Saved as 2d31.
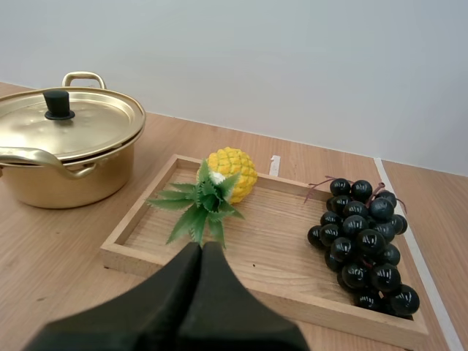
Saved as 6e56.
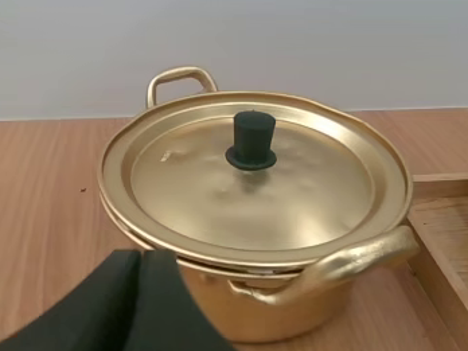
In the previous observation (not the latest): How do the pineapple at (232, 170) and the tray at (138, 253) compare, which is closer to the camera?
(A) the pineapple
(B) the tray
(B) the tray
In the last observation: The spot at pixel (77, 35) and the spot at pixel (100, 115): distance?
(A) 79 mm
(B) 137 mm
(A) 79 mm
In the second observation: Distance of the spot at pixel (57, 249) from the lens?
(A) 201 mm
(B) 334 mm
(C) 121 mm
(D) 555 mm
(B) 334 mm
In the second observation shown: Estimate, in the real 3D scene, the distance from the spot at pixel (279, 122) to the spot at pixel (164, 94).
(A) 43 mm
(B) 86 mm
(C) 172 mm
(C) 172 mm
